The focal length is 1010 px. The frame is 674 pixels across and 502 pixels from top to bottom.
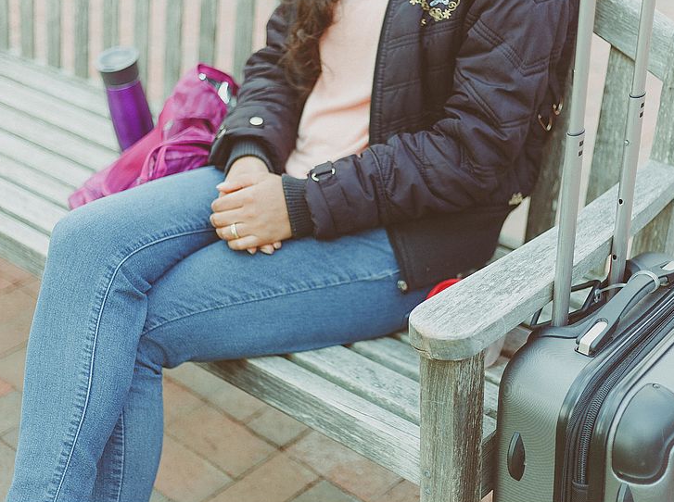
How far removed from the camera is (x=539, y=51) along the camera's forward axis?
179 cm

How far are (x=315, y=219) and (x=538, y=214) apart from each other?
57 cm

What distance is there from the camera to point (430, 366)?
1528 mm

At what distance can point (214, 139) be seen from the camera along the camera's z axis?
2227 mm

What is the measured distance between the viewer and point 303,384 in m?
1.86

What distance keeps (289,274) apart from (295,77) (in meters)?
0.53

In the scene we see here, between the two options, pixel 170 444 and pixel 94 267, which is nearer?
pixel 94 267

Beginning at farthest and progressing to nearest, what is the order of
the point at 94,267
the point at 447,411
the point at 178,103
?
the point at 178,103, the point at 94,267, the point at 447,411

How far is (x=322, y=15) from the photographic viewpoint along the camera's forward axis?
6.72 ft

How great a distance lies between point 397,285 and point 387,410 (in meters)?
0.26

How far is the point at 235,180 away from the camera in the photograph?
200 cm

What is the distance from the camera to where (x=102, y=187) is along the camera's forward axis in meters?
2.34

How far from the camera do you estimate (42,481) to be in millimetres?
1772

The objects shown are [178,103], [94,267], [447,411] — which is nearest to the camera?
[447,411]

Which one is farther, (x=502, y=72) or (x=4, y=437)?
(x=4, y=437)

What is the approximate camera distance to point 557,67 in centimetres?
190

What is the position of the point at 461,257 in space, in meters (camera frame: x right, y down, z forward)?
(0.25, 0.01, 1.99)

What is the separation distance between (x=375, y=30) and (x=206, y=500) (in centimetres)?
123

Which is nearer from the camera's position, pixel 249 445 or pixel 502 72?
pixel 502 72

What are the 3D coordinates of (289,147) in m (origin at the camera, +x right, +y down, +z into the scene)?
(-0.10, -0.22, 2.18)

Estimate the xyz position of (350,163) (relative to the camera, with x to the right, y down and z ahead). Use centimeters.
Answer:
(3, -17, 192)

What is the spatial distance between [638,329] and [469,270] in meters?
0.60

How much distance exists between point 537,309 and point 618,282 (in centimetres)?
19
